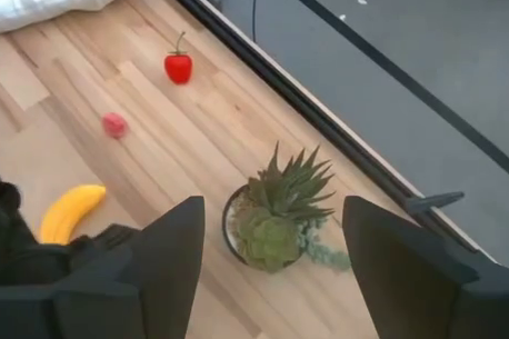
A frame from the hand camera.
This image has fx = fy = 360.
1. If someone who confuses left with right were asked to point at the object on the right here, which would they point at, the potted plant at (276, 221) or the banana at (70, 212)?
the banana
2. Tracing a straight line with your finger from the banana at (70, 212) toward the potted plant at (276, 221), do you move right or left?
right
